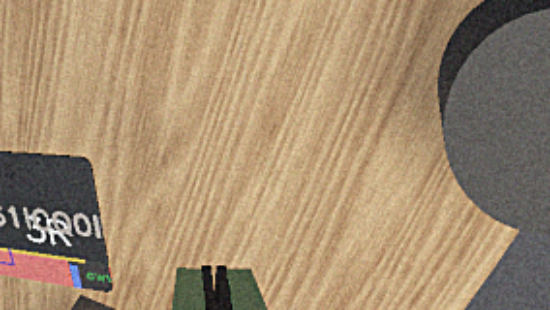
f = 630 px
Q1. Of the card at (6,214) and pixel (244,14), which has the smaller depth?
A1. Pixel (244,14).

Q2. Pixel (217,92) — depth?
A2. 168 mm.

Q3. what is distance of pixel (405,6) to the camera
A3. 148 mm.

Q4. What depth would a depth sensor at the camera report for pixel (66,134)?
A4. 183 mm.

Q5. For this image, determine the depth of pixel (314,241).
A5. 184 mm.

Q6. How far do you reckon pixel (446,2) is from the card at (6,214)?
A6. 156 mm.

